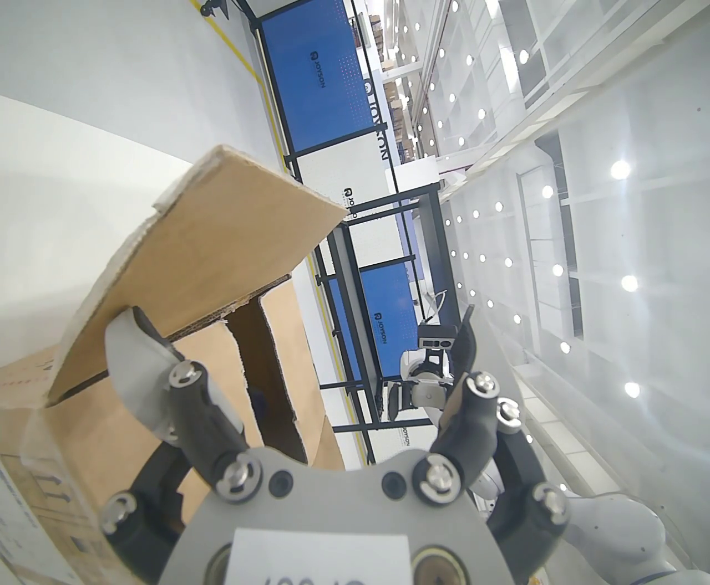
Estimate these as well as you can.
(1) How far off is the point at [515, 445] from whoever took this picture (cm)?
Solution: about 7.3 cm
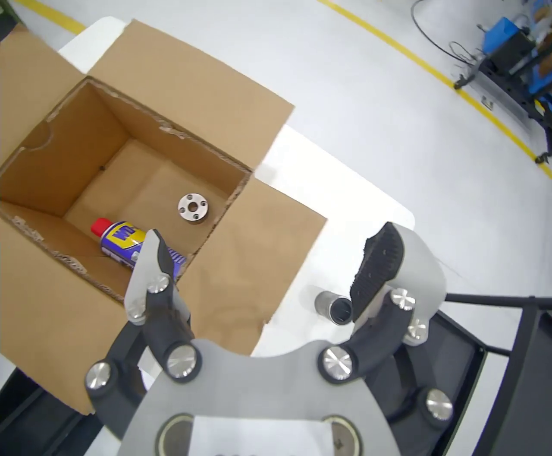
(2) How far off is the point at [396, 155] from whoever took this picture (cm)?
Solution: about 135.9 cm
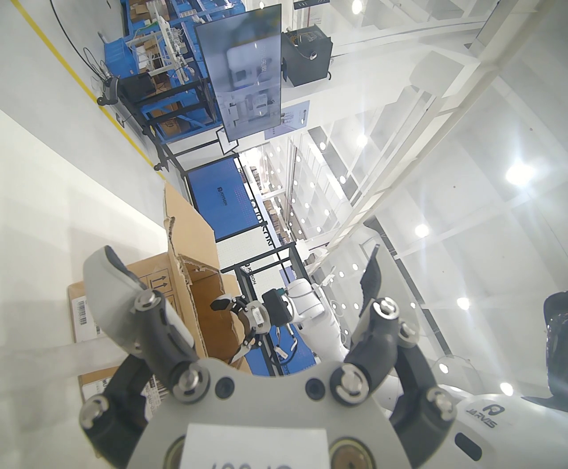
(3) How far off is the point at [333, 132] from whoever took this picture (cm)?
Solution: about 492.2 cm
